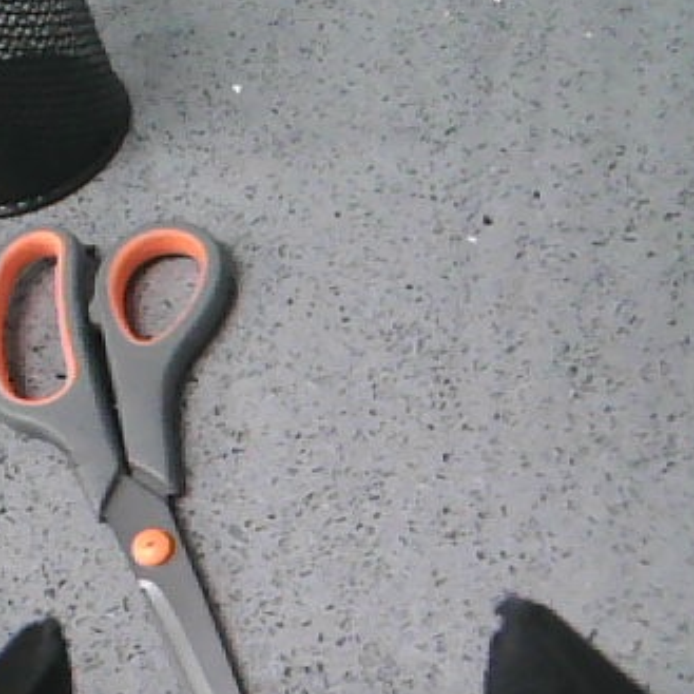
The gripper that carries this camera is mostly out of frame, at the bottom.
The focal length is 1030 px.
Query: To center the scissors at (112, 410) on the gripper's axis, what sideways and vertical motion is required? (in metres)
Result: 0.047 m to the left, 0.031 m down
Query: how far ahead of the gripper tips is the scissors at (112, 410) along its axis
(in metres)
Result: roughly 0.171 m
